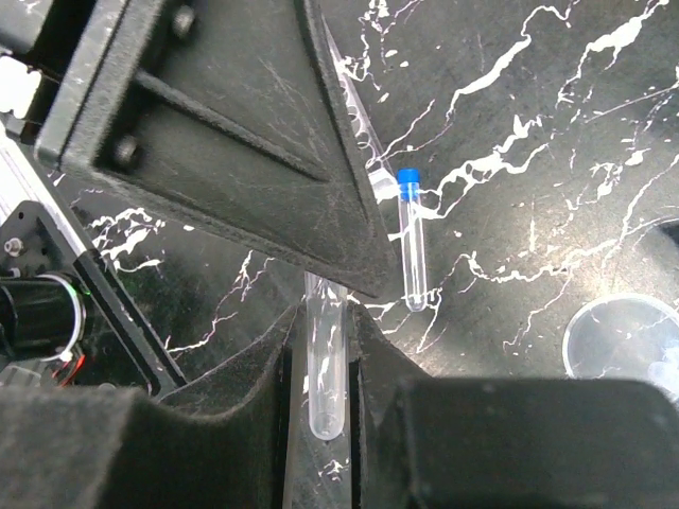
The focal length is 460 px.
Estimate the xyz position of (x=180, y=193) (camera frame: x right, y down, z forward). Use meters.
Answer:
(-0.036, -0.014, 0.105)

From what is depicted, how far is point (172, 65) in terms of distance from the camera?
0.333ft

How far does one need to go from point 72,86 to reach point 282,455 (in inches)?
3.46

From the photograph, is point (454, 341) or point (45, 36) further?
point (454, 341)

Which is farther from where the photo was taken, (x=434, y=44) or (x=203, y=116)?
(x=434, y=44)

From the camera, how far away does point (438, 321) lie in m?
0.273

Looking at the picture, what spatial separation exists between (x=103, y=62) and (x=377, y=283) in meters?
0.084

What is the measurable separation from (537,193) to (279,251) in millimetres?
193

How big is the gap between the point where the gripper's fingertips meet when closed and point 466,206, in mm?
153

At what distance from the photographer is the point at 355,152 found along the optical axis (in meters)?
0.122

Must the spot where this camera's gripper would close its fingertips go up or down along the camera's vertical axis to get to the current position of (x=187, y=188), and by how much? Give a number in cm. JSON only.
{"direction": "up", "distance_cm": 3.4}

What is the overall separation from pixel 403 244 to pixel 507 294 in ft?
0.220

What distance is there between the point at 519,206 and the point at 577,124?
0.055 m

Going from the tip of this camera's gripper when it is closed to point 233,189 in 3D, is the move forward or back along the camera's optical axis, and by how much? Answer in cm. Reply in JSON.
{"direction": "back", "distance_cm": 3.6}

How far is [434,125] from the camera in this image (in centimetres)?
27.9

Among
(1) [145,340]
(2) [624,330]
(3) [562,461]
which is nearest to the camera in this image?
(3) [562,461]

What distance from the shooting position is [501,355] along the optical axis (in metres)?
0.261

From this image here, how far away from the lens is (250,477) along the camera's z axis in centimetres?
7.0

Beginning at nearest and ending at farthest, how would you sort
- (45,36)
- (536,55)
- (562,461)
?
(562,461) < (45,36) < (536,55)

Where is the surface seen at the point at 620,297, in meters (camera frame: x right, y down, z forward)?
(0.151, 0.023, 0.242)

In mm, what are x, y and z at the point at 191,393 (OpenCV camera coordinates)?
(-24, 23, 76)

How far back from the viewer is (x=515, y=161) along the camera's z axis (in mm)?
263

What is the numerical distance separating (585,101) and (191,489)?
27.6 cm

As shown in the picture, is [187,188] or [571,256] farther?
[571,256]

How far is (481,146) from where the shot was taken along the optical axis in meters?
0.270

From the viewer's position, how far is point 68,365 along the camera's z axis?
353 mm

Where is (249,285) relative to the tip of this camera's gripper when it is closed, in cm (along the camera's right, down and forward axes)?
(-5.6, 0.2, 16.6)
